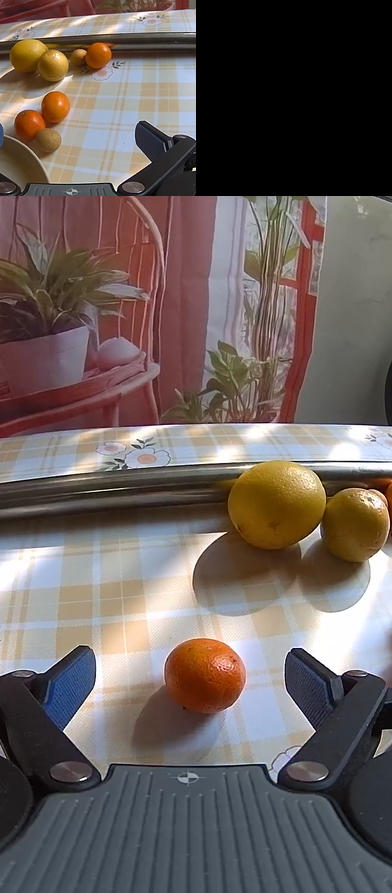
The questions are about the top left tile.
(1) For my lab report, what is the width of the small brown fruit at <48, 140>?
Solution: 2.7 cm
